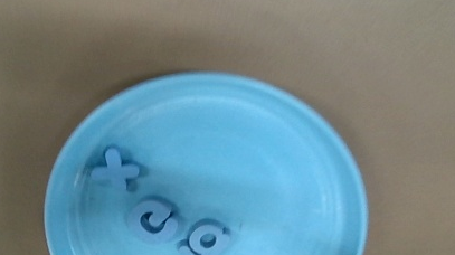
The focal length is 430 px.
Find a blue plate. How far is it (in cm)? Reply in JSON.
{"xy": [207, 213], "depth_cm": 28.4}
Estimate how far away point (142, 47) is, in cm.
25.4
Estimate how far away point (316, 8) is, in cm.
24.5
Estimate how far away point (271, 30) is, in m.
0.250
